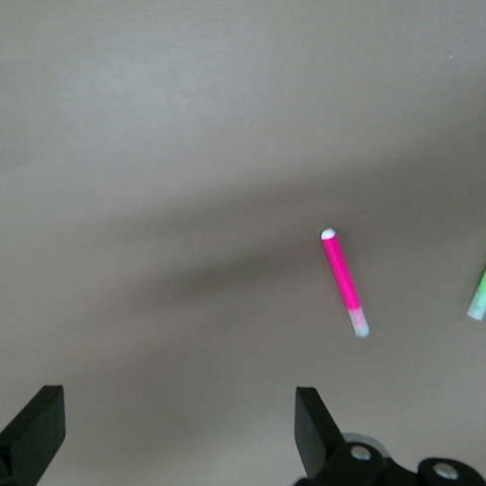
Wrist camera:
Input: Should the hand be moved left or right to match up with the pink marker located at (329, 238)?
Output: right
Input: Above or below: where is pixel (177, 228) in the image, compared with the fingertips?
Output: above
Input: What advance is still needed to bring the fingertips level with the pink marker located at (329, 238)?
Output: 261 millimetres
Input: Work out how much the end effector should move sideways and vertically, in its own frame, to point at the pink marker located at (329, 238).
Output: right by 142 millimetres, then up by 49 millimetres
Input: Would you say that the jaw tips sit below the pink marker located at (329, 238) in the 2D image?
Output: yes
